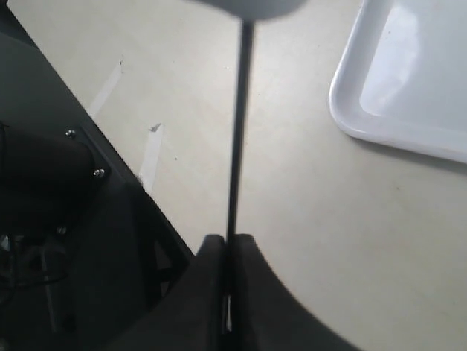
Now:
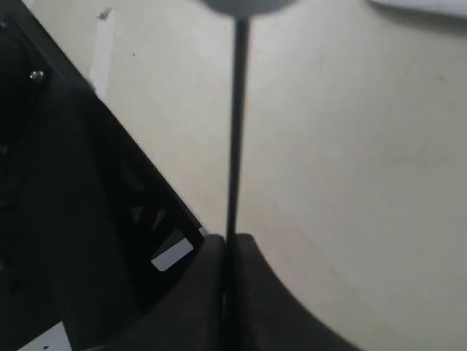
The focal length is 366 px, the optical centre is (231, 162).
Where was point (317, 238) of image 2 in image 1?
[316, 306]
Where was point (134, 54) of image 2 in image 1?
[176, 158]
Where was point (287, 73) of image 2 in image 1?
[291, 179]
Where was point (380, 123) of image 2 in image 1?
[357, 218]
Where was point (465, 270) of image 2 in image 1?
[423, 331]
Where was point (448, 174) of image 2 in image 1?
[406, 257]
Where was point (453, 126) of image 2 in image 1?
[407, 222]
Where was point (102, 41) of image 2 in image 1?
[151, 148]
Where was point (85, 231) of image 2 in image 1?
[124, 301]
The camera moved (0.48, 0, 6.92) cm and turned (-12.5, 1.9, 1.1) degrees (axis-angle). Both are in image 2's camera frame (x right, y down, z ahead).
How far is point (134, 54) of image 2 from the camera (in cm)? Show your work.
In image 1: (176, 158)
Lens distortion: small
Corrected for the turn = (176, 158) rotated by (12.5, -1.9, -1.1) degrees = (161, 78)
Shift in x = 161 - 134 = 27 px
Pixels from centre = 161 - 231 = -70 px
Depth = (focal length · move right - pixels from centre · move ahead) / shift = (366 · 0.48 - (-70) · 6.92) / 27 = (175.68 - (-484.4)) / 27 = 660.08 / 27 = 24.4 cm
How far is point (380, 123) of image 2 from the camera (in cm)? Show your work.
In image 1: (357, 218)
Lens distortion: small
Corrected for the turn = (357, 218) rotated by (12.5, -1.9, -1.1) degrees = (343, 135)
Shift in x = 343 - 380 = -37 px
Pixels from centre = 343 - 231 = 112 px
Depth = (focal length · move right - pixels from centre · move ahead) / shift = (366 · 0.48 - 112 · 6.92) / (-37) = (175.68 - 775.04) / (-37) = -599.36 / (-37) = 16.2 cm
